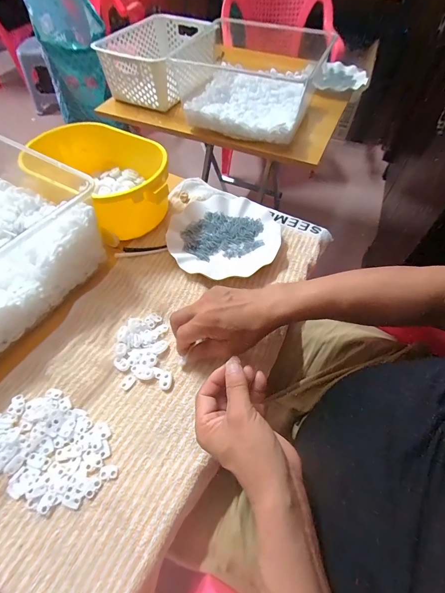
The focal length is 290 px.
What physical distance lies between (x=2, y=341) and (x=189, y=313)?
0.246m

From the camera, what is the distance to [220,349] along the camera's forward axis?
0.344 m

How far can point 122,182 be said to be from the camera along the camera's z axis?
542mm

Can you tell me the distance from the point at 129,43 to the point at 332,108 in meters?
0.575

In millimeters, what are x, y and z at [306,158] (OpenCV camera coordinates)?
(202, -331, 709)

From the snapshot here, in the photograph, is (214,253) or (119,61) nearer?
(214,253)

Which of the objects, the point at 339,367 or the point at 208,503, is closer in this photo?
the point at 208,503

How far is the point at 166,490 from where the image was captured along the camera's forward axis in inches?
11.68

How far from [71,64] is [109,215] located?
1.048 meters

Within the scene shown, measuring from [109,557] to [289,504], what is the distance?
184 millimetres

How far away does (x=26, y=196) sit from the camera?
0.452 m

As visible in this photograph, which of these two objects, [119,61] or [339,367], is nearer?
[339,367]

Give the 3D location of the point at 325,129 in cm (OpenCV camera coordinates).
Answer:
(27.6, -44.4, 79.4)

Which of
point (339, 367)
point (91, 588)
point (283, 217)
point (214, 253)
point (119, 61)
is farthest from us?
point (119, 61)

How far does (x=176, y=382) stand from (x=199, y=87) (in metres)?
0.827

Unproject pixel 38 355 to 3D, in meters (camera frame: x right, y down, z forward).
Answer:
(-0.245, 0.080, 0.383)

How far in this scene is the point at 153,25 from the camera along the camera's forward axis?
873mm

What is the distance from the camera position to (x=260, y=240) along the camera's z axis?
1.624 feet

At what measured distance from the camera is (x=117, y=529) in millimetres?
277

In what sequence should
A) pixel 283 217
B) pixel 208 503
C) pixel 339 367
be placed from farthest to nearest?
pixel 283 217
pixel 339 367
pixel 208 503

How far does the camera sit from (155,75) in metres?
0.708

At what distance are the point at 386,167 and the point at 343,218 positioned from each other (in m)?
0.384

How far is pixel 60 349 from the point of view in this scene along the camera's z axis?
1.267ft
